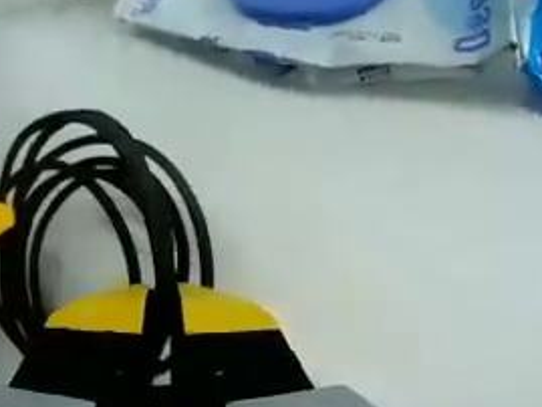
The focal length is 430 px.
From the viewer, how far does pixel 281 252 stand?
156 mm

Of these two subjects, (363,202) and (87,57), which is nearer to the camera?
(363,202)

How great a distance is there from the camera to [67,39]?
264 mm

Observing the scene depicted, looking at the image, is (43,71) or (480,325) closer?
(480,325)

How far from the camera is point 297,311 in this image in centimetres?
14.6

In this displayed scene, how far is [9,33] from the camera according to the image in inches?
12.28

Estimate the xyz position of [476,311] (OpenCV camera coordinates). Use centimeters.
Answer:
(6.7, 3.8, 12.4)

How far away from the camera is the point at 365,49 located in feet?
0.511

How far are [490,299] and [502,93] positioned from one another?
73mm

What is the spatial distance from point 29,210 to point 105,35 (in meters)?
0.142

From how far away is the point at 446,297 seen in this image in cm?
13.0

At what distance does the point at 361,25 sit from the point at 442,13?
0.117 ft

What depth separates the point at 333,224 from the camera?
6.02 inches

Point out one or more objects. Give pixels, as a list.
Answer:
- cable (91,200)

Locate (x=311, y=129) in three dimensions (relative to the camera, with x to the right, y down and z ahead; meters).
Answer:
(0.016, -0.029, 0.169)

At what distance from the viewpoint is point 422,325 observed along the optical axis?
12.9 cm

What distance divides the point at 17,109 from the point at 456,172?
0.273 meters

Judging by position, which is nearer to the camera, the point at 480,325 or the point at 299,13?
the point at 480,325
